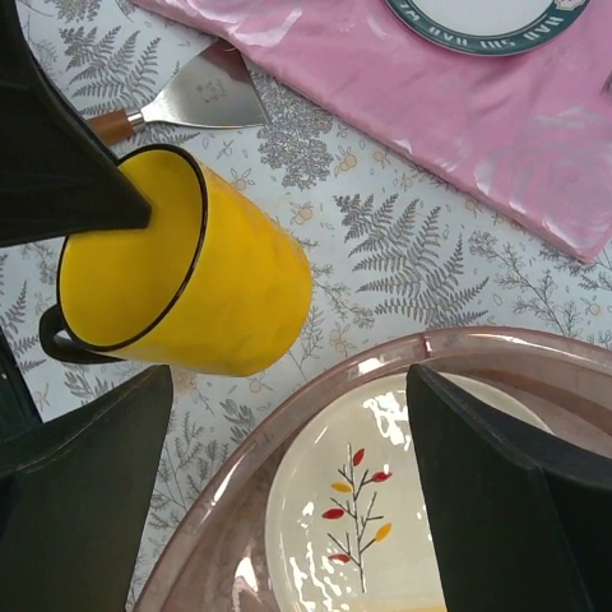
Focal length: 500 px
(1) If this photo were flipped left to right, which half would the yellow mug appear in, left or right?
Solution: Right
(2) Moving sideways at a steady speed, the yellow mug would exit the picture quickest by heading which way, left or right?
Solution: Left
